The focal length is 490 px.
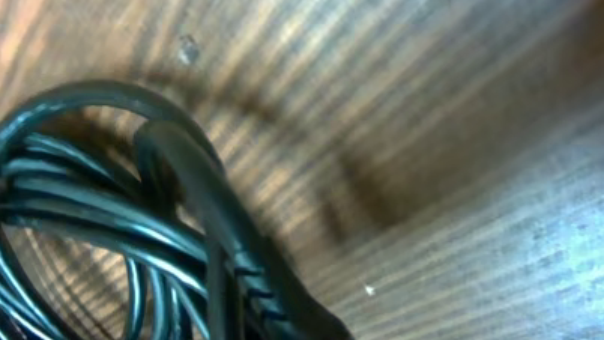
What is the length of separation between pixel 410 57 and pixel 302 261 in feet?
0.17

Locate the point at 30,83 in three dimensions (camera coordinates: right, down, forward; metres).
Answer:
(-0.065, -0.021, 0.112)

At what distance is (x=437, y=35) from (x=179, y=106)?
51 mm

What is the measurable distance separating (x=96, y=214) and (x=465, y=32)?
7.9cm

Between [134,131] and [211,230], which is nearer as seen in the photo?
[211,230]

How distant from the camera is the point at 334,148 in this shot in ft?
0.29

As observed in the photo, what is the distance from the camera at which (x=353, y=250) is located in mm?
100

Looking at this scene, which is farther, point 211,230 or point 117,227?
point 117,227

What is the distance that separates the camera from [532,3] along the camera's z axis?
67 mm

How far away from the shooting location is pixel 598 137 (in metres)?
0.07

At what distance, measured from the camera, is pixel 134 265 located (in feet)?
0.40

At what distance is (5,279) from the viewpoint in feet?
0.40

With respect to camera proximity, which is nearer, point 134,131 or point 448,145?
point 448,145

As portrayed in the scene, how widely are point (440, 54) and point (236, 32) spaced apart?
3.4 cm

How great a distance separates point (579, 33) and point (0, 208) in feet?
0.40

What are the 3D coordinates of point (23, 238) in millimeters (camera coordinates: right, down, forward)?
(-91, 22, 150)

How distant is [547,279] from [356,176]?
0.04m

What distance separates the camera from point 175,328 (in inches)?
4.80

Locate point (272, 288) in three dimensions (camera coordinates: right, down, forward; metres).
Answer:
(-0.005, 0.019, 0.076)

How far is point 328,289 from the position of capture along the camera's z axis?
0.11 metres

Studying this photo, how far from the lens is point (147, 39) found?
93 mm
